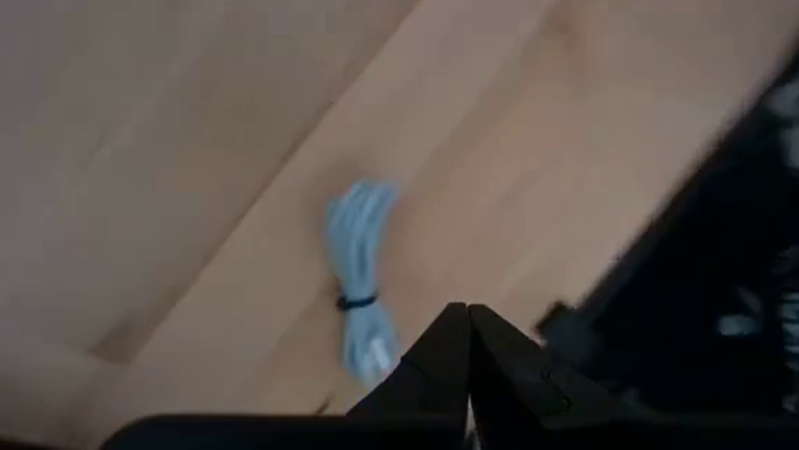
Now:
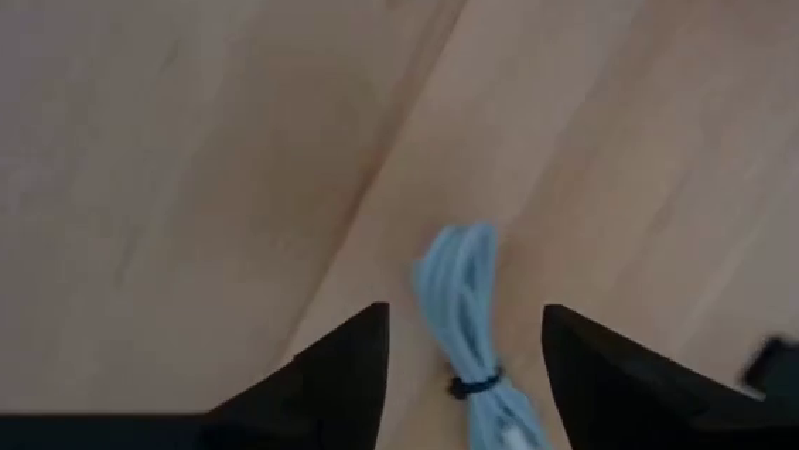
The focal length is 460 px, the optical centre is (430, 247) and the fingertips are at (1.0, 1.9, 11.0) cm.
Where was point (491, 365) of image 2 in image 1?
[370, 290]
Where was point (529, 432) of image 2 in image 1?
[388, 343]
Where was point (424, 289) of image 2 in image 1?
[335, 227]
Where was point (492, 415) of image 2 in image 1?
[364, 327]
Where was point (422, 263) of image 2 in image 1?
[336, 207]
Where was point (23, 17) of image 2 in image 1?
out of view
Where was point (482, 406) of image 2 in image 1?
[358, 320]
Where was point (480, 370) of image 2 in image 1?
[364, 288]
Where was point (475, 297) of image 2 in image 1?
[370, 237]
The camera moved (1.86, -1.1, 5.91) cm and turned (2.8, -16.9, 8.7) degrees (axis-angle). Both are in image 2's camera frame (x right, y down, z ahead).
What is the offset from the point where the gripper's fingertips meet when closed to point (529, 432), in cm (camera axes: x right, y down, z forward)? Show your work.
In image 1: (388, 343)
Lens distortion: small
Corrected for the turn = (388, 343) rotated by (-2.8, 16.9, -8.7) degrees = (542, 364)
Parallax in y = 364 - 432 = -68 px
Pixels from centre = 364 - 247 = 117 px
Depth = (focal length · move down - pixels from centre · move ahead) / parallax = (460 · (-1.1) - 117 · 5.91) / (-68) = (-506 - 691.47) / (-68) = -1197.47 / (-68) = 17.6 cm
Right of the camera = (x - centre x) · depth / focal length = (529 - 430) · 17.6 / 460 = 3.8 cm
Down from the camera = (y - centre y) · depth / focal length = (432 - 247) · 17.6 / 460 = 7.1 cm
From the fingertips = (right, down, depth) - fingertips = (3.8, 7.1, 17.6) - (1.0, 1.9, 11.0) = (2.8, 5.2, 6.6) cm
Between the fingers? no
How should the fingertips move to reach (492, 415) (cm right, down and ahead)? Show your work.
In image 1: (364, 327)
Lens distortion: small
Corrected for the turn = (364, 327) rotated by (-2.8, 16.9, -8.7) degrees = (515, 350)
Parallax in y = 350 - 415 = -65 px
Pixels from centre = 350 - 247 = 103 px
Depth = (focal length · move down - pixels from centre · move ahead) / parallax = (460 · (-1.1) - 103 · 5.91) / (-65) = (-506 - 608.73) / (-65) = -1114.73 / (-65) = 17.1 cm
Right of the camera = (x - centre x) · depth / focal length = (492 - 430) · 17.1 / 460 = 2.3 cm
Down from the camera = (y - centre y) · depth / focal length = (415 - 247) · 17.1 / 460 = 6.2 cm
From the fingertips = (right, down, depth) - fingertips = (2.3, 6.2, 17.1) - (1.0, 1.9, 11.0) = (1.3, 4.3, 6.1) cm
Between the fingers? no
